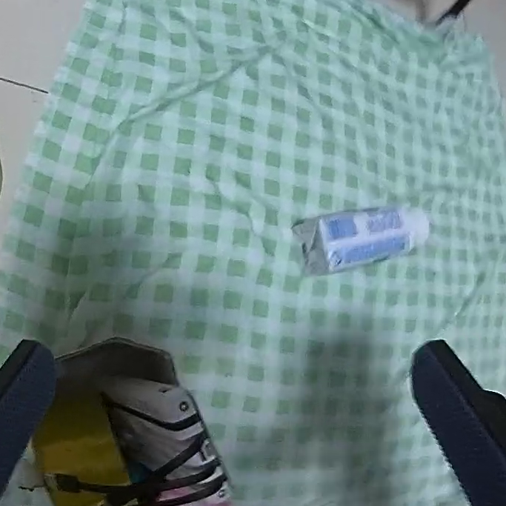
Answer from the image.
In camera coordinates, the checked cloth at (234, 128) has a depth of 39.7 centimetres.
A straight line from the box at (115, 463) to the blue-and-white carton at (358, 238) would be 25.4 centimetres long.
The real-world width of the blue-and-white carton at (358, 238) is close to 4.6 centimetres.
